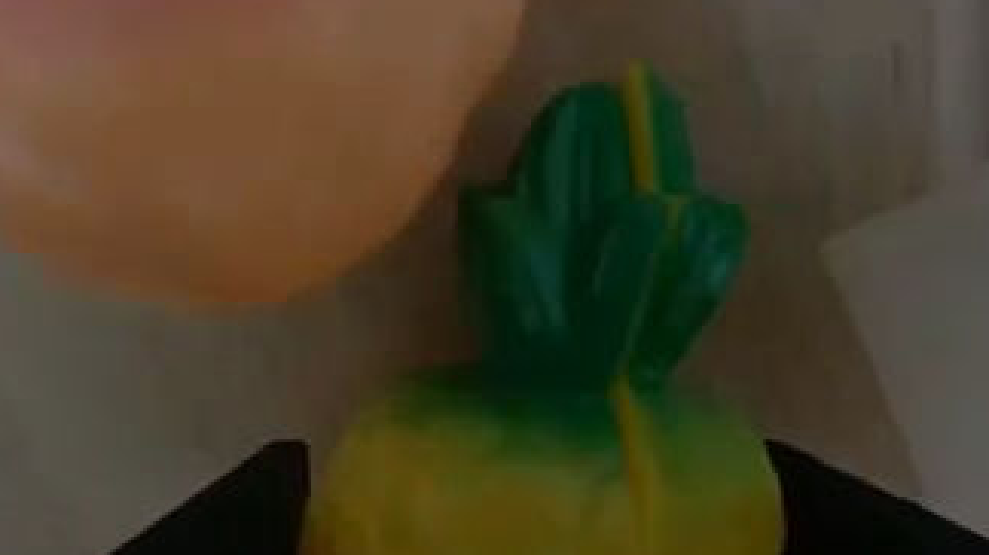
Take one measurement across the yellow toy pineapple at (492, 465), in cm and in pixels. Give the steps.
Actual size ≈ 3.8 cm
Edge pixels: (331, 465), (767, 465)
Size in pixels = 767 − 331 = 436 px
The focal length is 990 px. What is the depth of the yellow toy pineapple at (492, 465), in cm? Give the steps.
Distance = focal length × actual size ÷ size in pixels = 990 × 3.8 ÷ 436 = 8.6 cm
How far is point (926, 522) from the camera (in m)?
0.083
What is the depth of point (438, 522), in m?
0.080
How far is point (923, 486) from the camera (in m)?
0.115
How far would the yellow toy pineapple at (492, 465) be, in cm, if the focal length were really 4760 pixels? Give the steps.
Distance = focal length × actual size ÷ size in pixels = 4760 × 3.8 ÷ 436 = 41.5 cm
